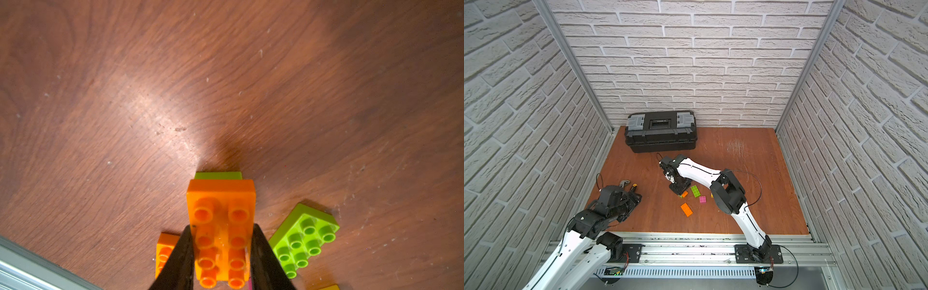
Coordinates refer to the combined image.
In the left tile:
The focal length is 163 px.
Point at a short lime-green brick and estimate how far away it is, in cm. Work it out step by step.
Position in the image: (218, 174)
Edge pixels: (195, 175), (242, 175)
Apparent span = 242 - 195 = 47 px
Actual span ≈ 3.2 cm
Distance from the camera = focal length × actual span / apparent span = 163 × 3.2 / 47 = 11.1 cm
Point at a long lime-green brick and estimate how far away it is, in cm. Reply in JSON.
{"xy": [304, 239], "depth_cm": 12.3}
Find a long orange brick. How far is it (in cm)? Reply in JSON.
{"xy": [221, 197], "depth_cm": 7.9}
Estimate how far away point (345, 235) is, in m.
0.14
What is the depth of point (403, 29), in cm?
7.7
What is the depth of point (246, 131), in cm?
9.9
